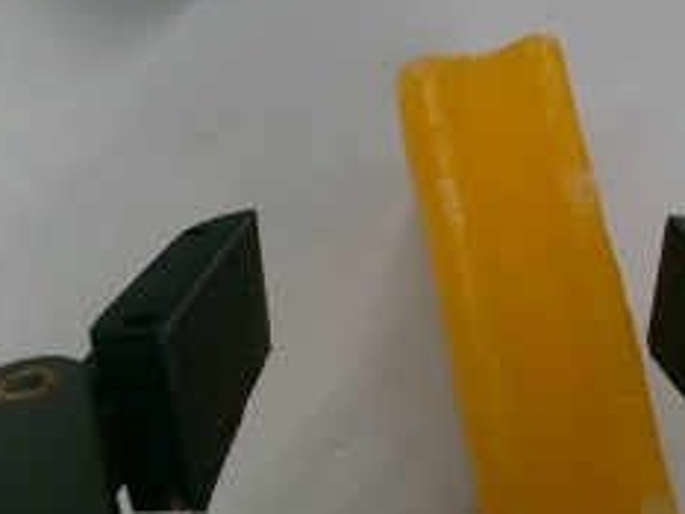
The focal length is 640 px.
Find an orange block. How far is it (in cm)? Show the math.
Pixel: (545, 348)
Opposite edges: (453, 366), (634, 325)
Size in pixels = √((634 - 453)² + (366 - 325)²) = 186 px
True size ≈ 3.0 cm
Distance = focal length × true size / size in pixels = 640 × 3.0 / 186 = 10.3 cm
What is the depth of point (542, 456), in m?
0.10
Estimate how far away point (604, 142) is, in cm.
17.7
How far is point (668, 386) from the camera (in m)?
0.16
